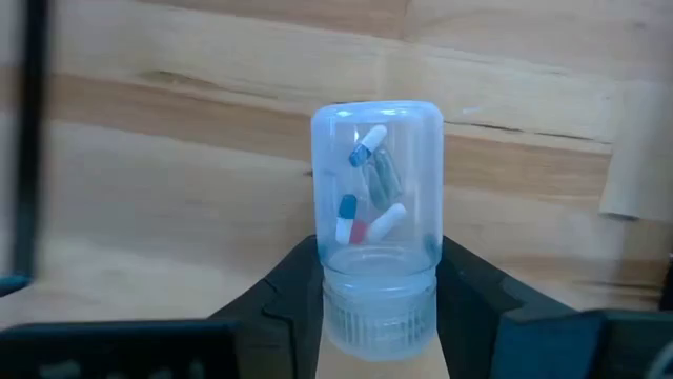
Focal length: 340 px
The point at <519, 88> appears at a camera distance of 114 millimeters.
Of the point at <271, 294> and the point at <201, 30>, nearest the camera position is the point at <271, 294>.
Between the point at <522, 187> and the point at <411, 323>, the more distant from the lens is the point at <522, 187>.
The 3D distance between the point at <550, 140> and the point at <411, 323> comes to 79 millimeters.
The actual distance between the point at <201, 30> and the point at <522, 187> is close to 124 millimeters.
Taking depth into account, the point at <271, 294> and the point at <578, 214> are 108 millimeters apart.
